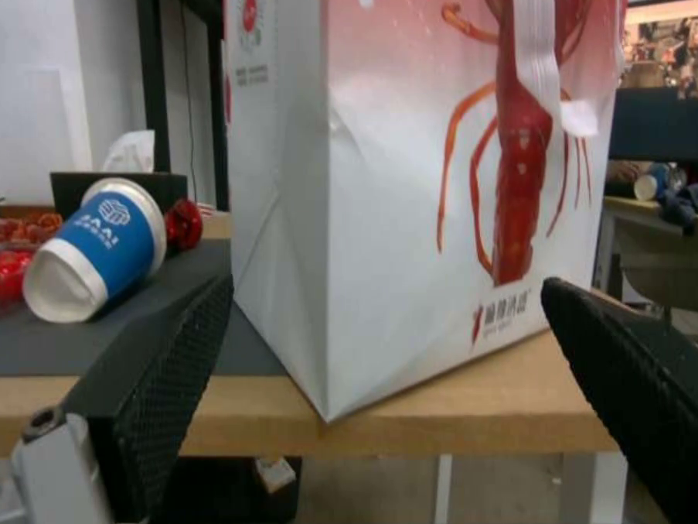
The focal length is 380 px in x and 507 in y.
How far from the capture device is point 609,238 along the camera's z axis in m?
1.191

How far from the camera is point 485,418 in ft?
0.678

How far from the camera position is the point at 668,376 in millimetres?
75

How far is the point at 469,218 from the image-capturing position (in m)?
0.224

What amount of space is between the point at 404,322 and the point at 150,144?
0.750 metres

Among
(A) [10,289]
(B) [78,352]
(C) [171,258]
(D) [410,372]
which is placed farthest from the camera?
(C) [171,258]

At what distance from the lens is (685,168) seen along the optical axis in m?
1.069

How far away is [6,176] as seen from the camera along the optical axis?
2.660 feet

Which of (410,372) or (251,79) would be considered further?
(251,79)

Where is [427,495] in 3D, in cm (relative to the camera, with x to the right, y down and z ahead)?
(25.8, 57.8, 122.4)

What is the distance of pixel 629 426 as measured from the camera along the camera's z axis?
85 mm

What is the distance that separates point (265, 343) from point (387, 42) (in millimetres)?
179

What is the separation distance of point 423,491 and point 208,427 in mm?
1203

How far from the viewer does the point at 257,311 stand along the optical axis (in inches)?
11.76

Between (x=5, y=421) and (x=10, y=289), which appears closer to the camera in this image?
(x=5, y=421)

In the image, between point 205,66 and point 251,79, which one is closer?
point 251,79

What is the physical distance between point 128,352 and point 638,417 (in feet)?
0.370

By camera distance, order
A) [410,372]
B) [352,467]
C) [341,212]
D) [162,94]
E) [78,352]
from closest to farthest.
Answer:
[341,212], [410,372], [78,352], [162,94], [352,467]

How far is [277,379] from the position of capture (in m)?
0.240

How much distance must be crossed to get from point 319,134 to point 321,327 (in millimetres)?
74

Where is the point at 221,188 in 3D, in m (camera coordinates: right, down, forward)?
(-0.502, -0.217, 1.493)

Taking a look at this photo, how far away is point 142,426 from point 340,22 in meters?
0.153

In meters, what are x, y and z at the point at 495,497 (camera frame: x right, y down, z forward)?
(0.482, 0.582, 1.219)
